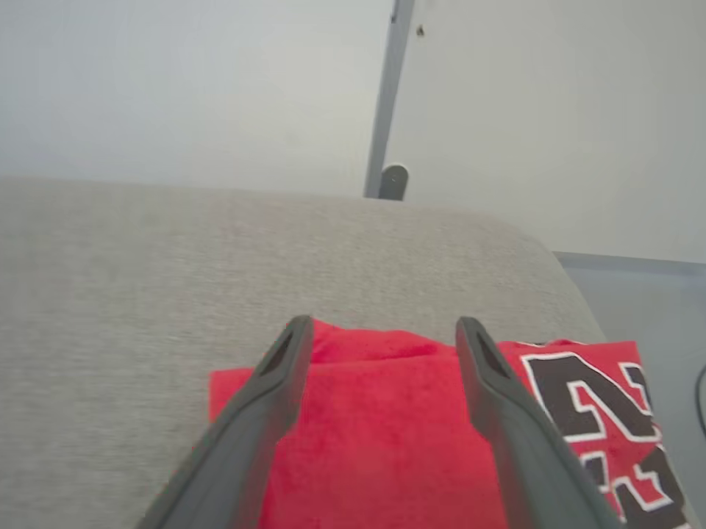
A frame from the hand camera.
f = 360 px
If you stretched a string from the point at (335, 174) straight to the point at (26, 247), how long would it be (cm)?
about 32.4 centimetres

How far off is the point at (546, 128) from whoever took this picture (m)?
about 0.457 metres

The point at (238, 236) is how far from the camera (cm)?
about 28.8 centimetres

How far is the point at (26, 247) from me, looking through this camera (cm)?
about 25.7 centimetres

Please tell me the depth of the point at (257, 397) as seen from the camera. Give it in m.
about 0.078 metres

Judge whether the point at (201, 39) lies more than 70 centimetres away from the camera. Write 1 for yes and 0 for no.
0

